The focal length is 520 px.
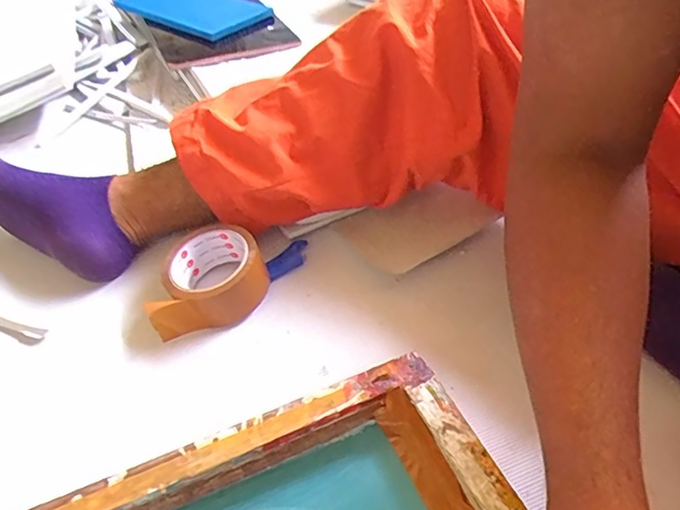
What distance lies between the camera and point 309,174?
52.7cm

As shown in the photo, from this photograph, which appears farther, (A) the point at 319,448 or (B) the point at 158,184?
(B) the point at 158,184

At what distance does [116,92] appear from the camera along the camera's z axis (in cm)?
84.0

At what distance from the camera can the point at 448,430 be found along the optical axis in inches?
15.48

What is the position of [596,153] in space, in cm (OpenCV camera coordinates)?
(15.0, -5.9, 30.2)

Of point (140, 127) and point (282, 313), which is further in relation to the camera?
point (140, 127)

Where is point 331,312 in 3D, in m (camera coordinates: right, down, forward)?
(-0.009, 0.058, 0.523)

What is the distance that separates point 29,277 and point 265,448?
0.398 meters

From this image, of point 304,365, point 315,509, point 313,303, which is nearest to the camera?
point 315,509

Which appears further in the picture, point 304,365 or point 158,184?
point 158,184

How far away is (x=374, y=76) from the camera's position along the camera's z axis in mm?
503

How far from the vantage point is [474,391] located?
1.487 ft

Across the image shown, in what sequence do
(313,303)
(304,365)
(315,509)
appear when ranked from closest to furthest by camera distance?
(315,509)
(304,365)
(313,303)

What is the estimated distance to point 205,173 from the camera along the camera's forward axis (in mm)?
530

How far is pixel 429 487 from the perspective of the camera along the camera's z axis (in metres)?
0.401

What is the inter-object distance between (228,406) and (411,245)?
0.252 m

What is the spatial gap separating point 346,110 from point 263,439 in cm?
31.3

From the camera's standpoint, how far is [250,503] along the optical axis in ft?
1.307

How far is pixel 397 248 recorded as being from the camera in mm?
573

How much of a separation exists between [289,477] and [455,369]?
17.1 cm

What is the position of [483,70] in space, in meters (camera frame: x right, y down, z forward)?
(0.130, -0.168, 0.470)

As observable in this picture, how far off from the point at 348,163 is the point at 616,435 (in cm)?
34.3

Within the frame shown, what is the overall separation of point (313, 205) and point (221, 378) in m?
0.193
